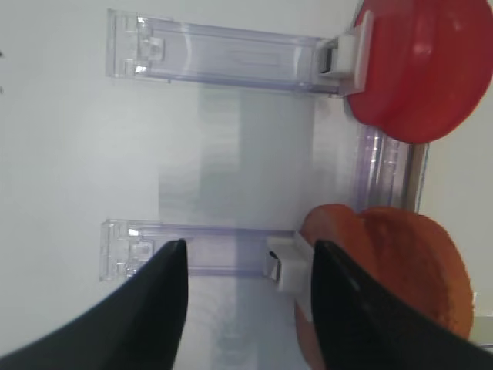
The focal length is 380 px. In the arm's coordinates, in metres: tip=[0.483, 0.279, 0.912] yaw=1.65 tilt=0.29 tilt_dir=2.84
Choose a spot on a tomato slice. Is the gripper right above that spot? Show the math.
Tomato slice: pixel (416, 68)
Spot straight below the gripper: (225, 189)
Offset right in the picture: about 0.089 m
Offset up in the picture: about 0.069 m
Picture right, in the arm's axes = (cos(yaw), sin(yaw)) = (cos(1.65), sin(1.65)) = (-0.079, 0.997)
Picture up, in the arm's axes = (-sin(yaw), cos(yaw)) = (-0.997, -0.079)
Move = offset right * picture right + offset up * picture up = 0.089 * (-0.079, 0.997) + 0.069 * (-0.997, -0.079) = (-0.076, 0.083) m
Target = tip + move = (0.483, 0.279) + (-0.076, 0.083) = (0.407, 0.362) m
Distance to move = sqrt((-0.076)^2 + 0.083^2) = 0.113 m
Lined up (within 0.02 m)? 0.113 >= 0.02, so no
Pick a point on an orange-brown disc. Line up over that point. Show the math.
Orange-brown disc: pixel (394, 263)
Spot straight below the gripper: (225, 189)
Offset right in the picture: about 0.089 m
Offset up in the picture: about -0.033 m
Picture right, in the arm's axes = (cos(yaw), sin(yaw)) = (cos(1.65), sin(1.65)) = (-0.079, 0.997)
Picture up, in the arm's axes = (-sin(yaw), cos(yaw)) = (-0.997, -0.079)
Move = offset right * picture right + offset up * picture up = 0.089 * (-0.079, 0.997) + (-0.033) * (-0.997, -0.079) = (0.026, 0.091) m
Target = tip + move = (0.483, 0.279) + (0.026, 0.091) = (0.509, 0.370) m
Distance to move = sqrt(0.026^2 + 0.091^2) = 0.095 m
Lined up to begin with (within 0.02 m)? 0.095 >= 0.02, so no
